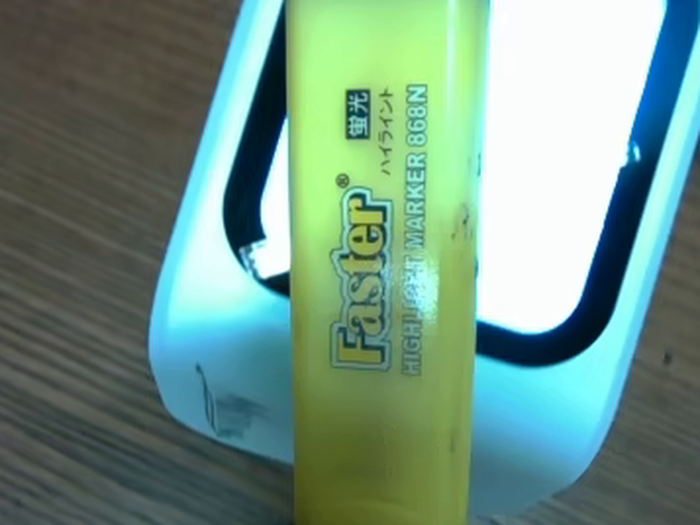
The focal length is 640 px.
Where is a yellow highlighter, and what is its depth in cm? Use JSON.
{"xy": [385, 38], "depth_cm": 7.4}
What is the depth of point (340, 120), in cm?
7.5
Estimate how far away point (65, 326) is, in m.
0.168
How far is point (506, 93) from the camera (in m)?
0.114
